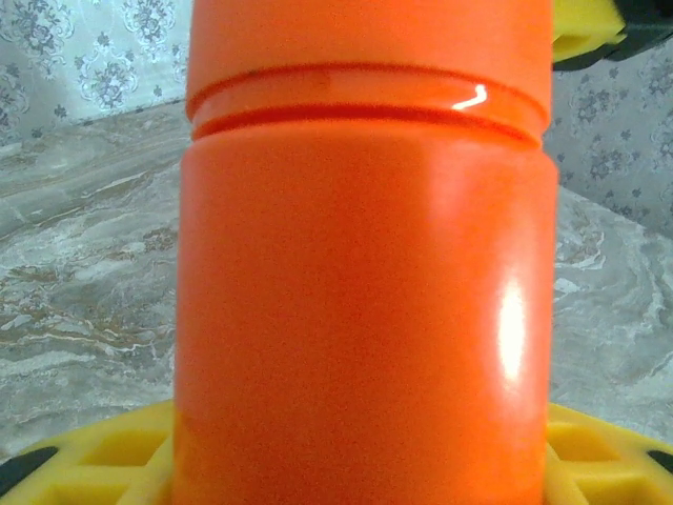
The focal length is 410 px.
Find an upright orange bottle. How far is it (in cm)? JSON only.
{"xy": [363, 315], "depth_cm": 4.6}
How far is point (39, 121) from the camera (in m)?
0.42
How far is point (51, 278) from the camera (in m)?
0.29
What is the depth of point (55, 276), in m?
0.29
